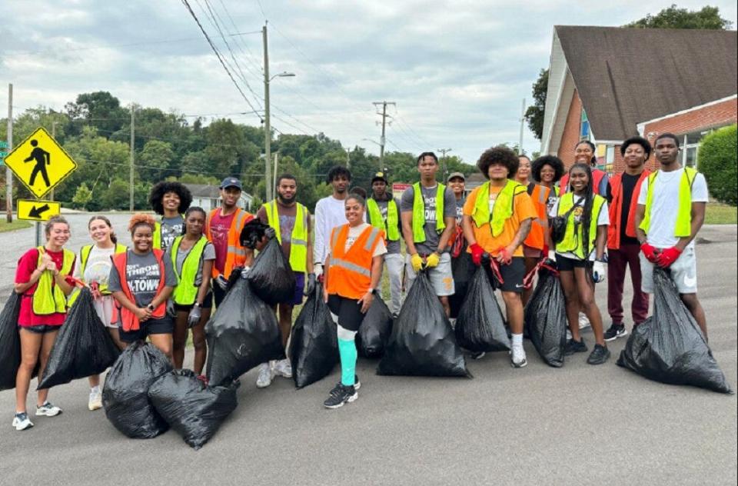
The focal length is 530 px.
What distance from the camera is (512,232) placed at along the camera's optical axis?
4203mm

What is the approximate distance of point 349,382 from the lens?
3.74 metres

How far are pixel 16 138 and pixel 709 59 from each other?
60.8 meters

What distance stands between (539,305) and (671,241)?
1121 mm

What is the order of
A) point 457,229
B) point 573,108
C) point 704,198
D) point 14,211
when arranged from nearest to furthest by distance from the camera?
point 704,198, point 457,229, point 573,108, point 14,211

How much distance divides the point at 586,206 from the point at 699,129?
2.58 m

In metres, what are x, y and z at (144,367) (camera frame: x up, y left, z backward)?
(-0.81, 1.46, -3.46)

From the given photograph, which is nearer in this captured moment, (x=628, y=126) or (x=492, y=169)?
(x=628, y=126)

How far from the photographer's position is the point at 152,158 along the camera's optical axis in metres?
77.2

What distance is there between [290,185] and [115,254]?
1431mm

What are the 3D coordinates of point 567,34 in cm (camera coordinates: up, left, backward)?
(114, -108, -290)

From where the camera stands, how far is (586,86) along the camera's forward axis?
319 centimetres

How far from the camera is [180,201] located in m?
4.43

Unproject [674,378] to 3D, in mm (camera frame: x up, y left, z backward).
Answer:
(-867, -1953, -3410)

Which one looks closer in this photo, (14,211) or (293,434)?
(293,434)

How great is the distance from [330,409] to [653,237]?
2.48 metres

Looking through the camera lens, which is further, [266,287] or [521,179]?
[521,179]

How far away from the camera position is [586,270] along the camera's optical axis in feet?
14.2

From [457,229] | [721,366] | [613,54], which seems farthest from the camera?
[457,229]

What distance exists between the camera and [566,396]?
11.4 feet

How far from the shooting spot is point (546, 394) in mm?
3553

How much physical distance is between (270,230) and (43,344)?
5.82 ft

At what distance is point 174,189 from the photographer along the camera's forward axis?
4.41m
